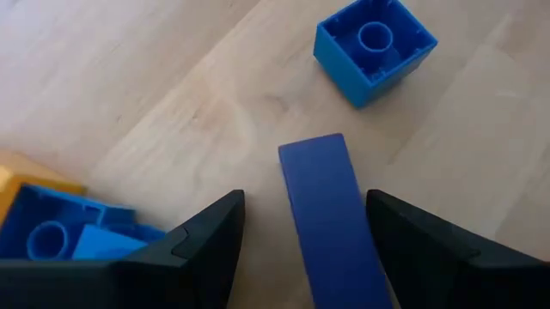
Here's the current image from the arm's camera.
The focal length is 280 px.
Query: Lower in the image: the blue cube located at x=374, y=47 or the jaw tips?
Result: the jaw tips
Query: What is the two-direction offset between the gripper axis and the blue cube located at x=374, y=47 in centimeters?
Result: 2.7 right, then 5.9 up
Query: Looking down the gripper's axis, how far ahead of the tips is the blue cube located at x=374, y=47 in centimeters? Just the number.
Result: 1.9
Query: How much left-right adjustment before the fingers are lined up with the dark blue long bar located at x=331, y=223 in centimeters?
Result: 0.8 right
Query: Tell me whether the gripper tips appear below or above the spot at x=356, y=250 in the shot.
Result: above
